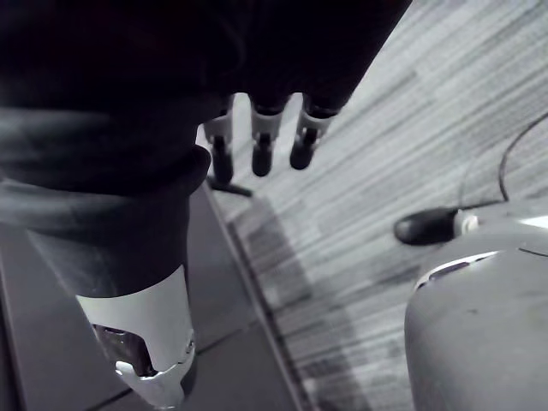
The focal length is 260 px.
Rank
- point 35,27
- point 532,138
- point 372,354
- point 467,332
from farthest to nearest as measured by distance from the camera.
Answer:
point 372,354 → point 532,138 → point 467,332 → point 35,27

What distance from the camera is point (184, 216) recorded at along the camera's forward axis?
0.07m

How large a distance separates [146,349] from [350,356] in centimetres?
67.6

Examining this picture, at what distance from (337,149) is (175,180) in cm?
61.3

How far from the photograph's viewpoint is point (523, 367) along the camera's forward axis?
0.08 meters

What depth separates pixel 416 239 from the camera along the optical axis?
0.54m

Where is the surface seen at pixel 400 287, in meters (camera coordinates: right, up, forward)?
(0.292, -0.161, 0.569)

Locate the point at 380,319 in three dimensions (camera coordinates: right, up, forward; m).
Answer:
(0.257, -0.241, 0.588)

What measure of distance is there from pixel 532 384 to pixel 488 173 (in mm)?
549

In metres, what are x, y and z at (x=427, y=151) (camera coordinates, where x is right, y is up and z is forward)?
(0.332, 0.131, 0.537)

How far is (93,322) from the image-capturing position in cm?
6.9

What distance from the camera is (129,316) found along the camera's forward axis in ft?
0.22

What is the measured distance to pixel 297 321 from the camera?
70.0 centimetres

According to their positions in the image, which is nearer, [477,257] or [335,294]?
[477,257]

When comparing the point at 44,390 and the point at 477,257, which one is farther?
the point at 44,390

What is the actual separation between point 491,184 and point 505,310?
510mm

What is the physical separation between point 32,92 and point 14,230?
32.8 centimetres

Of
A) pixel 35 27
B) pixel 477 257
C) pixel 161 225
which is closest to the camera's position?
pixel 35 27

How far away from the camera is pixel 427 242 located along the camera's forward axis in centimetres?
53.8

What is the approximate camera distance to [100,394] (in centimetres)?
25.5

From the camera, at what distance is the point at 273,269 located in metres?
0.73

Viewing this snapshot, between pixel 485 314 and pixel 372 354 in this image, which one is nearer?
pixel 485 314

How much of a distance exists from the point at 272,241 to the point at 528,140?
0.57m
